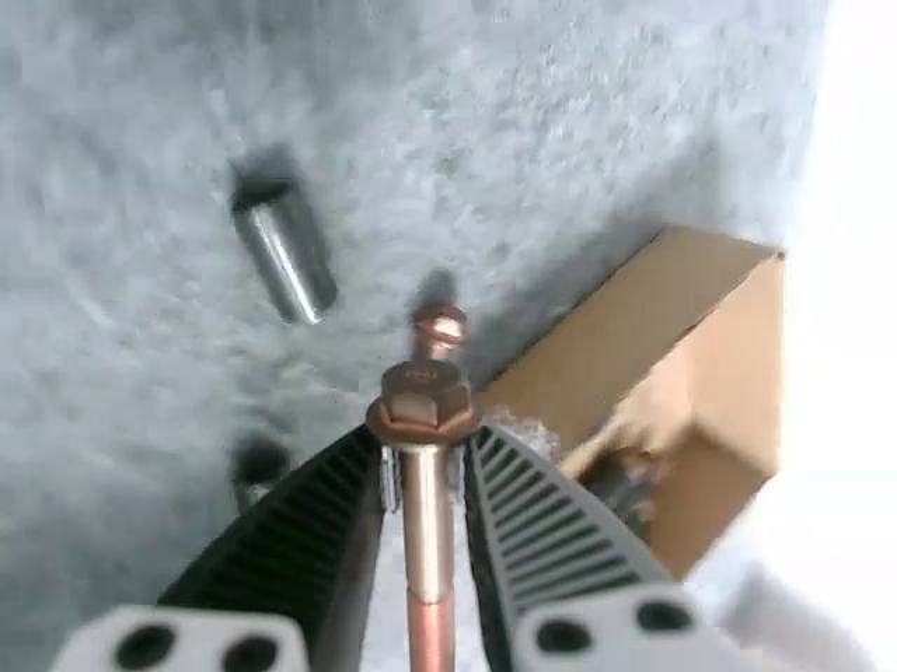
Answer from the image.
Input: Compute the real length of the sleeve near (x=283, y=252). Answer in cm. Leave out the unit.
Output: 4.6
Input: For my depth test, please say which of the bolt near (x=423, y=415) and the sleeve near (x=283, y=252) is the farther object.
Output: sleeve
